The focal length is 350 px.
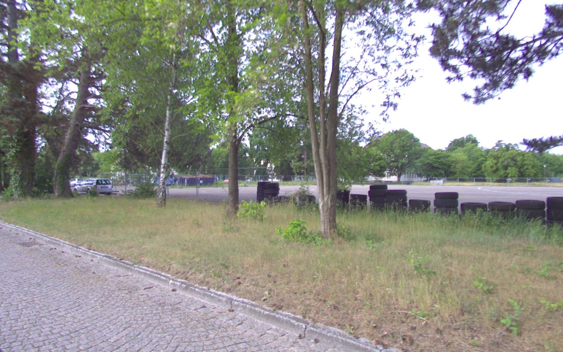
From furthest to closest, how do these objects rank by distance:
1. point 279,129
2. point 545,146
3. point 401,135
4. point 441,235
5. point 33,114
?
point 33,114, point 279,129, point 545,146, point 441,235, point 401,135

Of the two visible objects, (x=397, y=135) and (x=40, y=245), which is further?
(x=40, y=245)

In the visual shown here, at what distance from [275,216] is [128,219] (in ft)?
14.6

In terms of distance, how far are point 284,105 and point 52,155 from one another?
24331 mm

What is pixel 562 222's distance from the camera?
302 inches

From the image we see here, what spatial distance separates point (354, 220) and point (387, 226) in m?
1.14

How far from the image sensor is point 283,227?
8710 millimetres

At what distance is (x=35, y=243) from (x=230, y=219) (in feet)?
16.1

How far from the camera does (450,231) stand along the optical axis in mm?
7516

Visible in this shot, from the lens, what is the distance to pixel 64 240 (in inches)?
315

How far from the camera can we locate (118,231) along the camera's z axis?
27.5 ft

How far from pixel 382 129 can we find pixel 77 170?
26.2 meters

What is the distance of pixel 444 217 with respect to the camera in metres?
9.02

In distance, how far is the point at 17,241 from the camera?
28.1 ft

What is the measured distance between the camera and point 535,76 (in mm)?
7503

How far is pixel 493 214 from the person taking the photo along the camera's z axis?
897cm

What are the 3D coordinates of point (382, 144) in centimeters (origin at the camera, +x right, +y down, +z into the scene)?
(183, -55, 641)

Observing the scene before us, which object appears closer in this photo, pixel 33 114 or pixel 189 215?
pixel 189 215

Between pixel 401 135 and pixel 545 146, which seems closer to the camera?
pixel 401 135

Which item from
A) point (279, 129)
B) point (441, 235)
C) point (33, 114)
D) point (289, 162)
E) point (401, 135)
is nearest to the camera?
point (401, 135)

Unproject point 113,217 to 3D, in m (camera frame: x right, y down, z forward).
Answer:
(-5.12, 1.23, 10.26)

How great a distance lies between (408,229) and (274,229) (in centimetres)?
314

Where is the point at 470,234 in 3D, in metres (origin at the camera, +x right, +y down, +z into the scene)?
(3.84, 1.16, 7.27)
